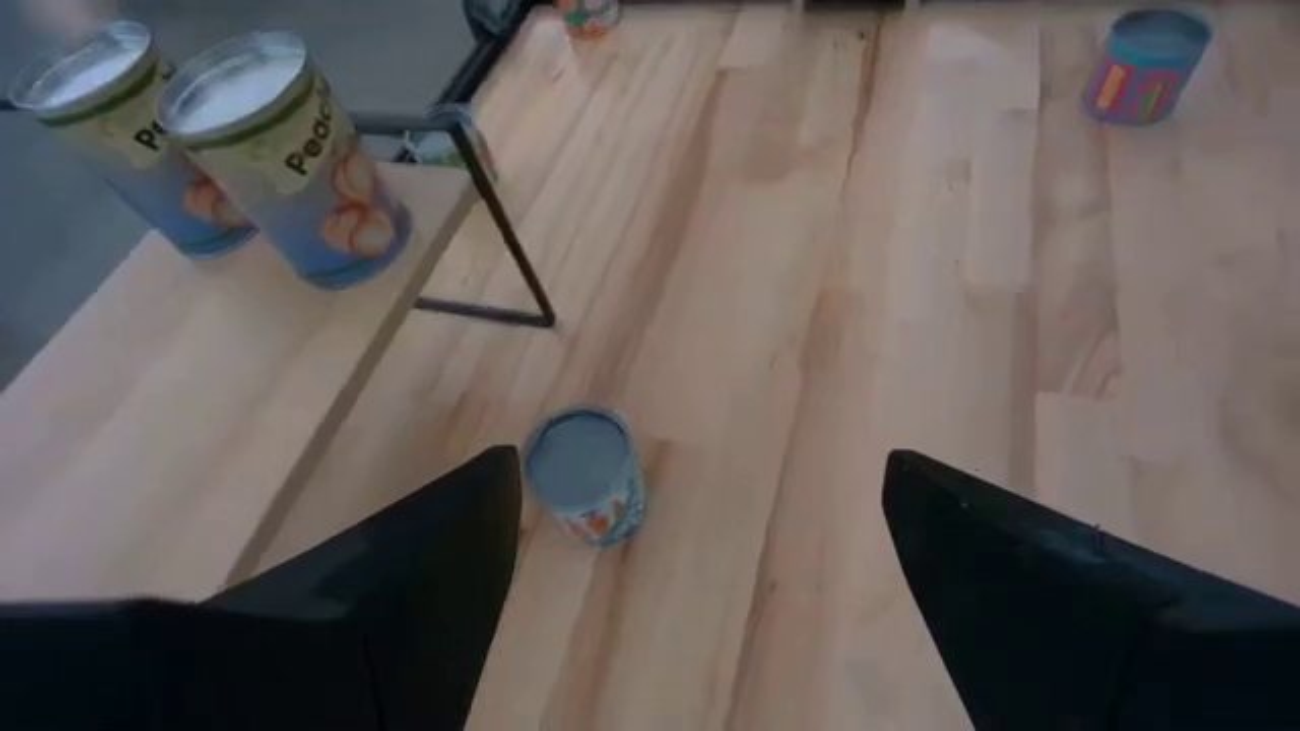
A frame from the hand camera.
> How wide does the blue can at (x=583, y=476) measure in cm? Roughly is fine.
6 cm
> How long is the blue can at (x=583, y=476) in reality in cm? Roughly is fine.
8 cm
> If I'm looking through this camera, how far away is the blue can at (x=583, y=476) in cm? Roughly is fine.
36 cm
> What's the depth of the teal orange-print can at (x=1158, y=41) in this frame in cm? Roughly is fine.
47 cm
